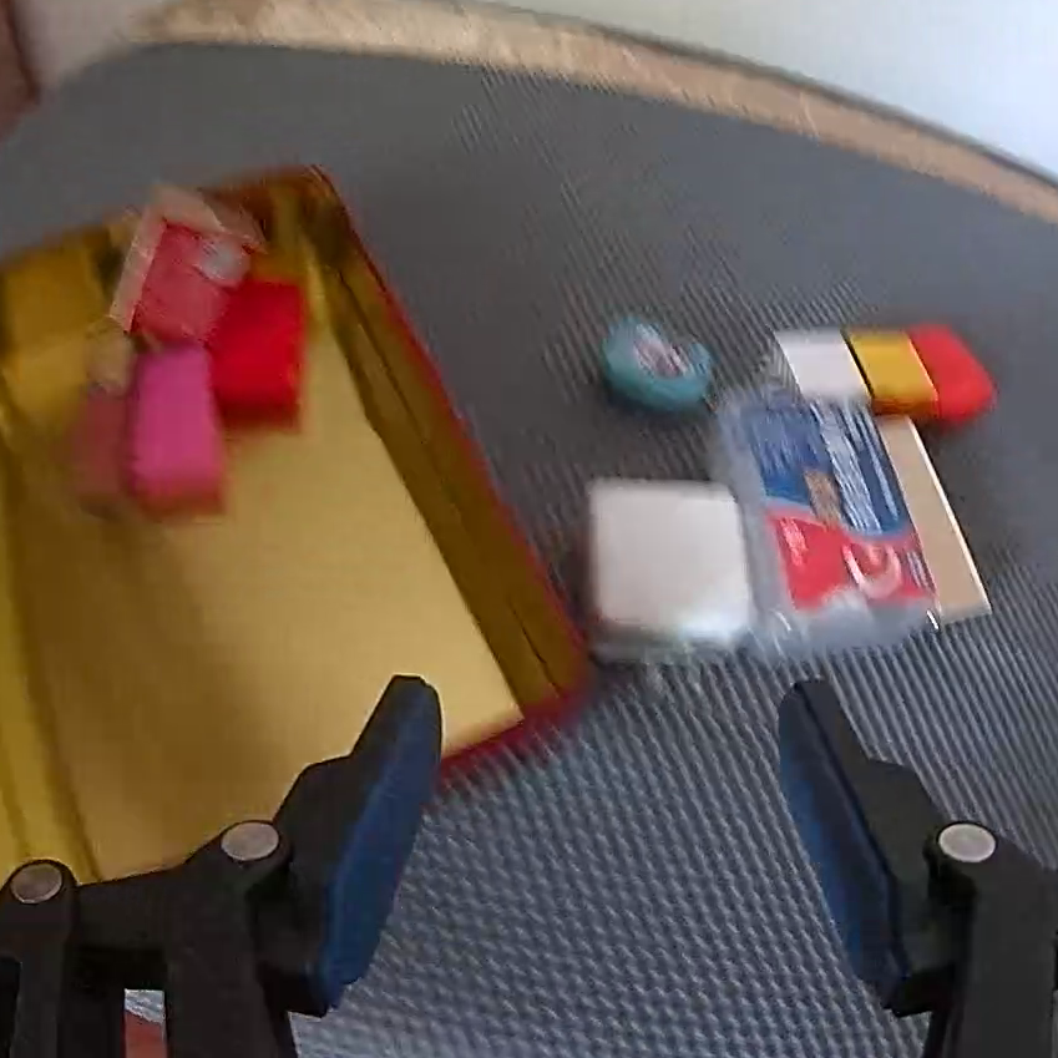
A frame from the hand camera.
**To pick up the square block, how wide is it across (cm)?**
approximately 4.8 cm

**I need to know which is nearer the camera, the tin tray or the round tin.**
the tin tray

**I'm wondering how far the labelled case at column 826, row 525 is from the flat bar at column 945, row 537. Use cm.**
approximately 5.8 cm

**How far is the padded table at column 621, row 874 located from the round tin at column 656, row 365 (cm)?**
approximately 17.8 cm

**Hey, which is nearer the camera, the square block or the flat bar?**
the square block

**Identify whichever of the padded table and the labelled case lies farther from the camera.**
the labelled case

